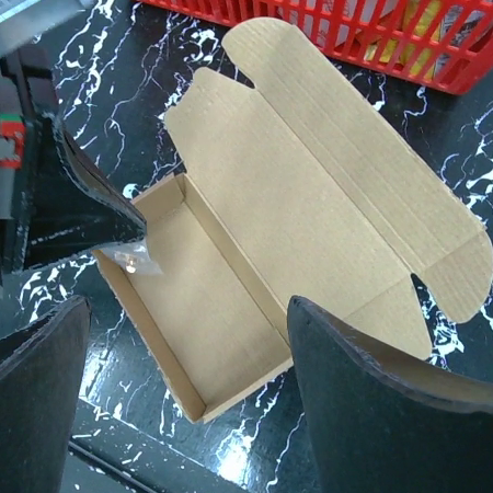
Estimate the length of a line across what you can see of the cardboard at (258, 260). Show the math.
True size: about 23.5 cm
Edge pixels: (156, 357), (394, 133)
Apparent size = sqrt((394 - 156)^2 + (357 - 133)^2) = 327 px
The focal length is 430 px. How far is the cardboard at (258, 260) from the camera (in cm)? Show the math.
Distance from the camera = focal length * true size / apparent size = 430 * 23.5 / 327 = 30.9 cm
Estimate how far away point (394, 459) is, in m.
0.07
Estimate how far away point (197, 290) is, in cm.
38.9
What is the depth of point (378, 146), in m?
0.25
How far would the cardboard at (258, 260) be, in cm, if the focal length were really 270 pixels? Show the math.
Distance from the camera = focal length * true size / apparent size = 270 * 23.5 / 327 = 19.4 cm
